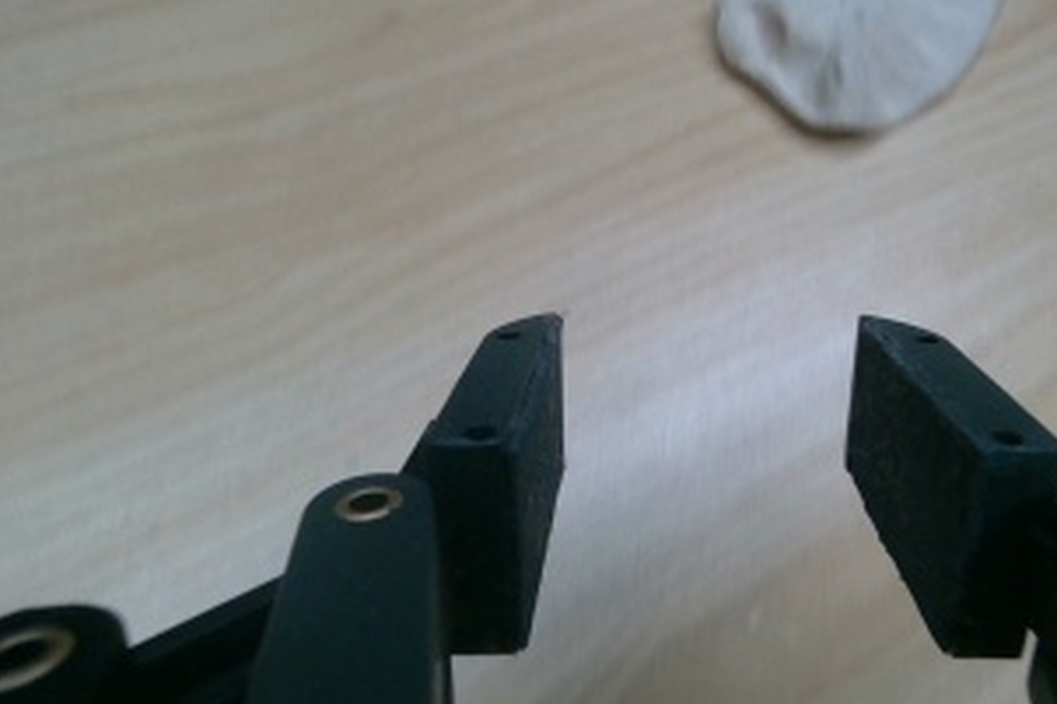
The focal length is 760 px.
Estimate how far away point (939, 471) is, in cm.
8.0
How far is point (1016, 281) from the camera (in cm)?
20.0
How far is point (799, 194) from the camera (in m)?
0.22
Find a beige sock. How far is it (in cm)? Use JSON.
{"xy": [855, 26], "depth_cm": 26.5}
